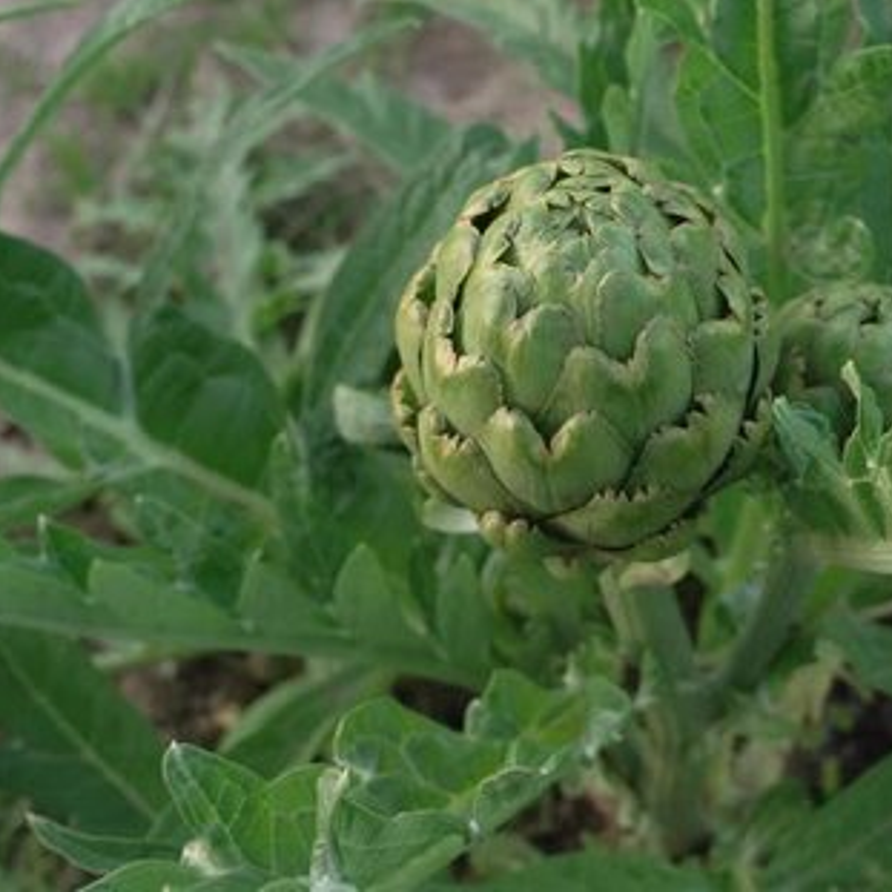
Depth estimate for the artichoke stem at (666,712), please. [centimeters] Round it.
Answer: 81 cm
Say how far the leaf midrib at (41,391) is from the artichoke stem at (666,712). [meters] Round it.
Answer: 0.20 m
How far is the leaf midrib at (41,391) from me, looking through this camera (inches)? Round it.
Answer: 32 in
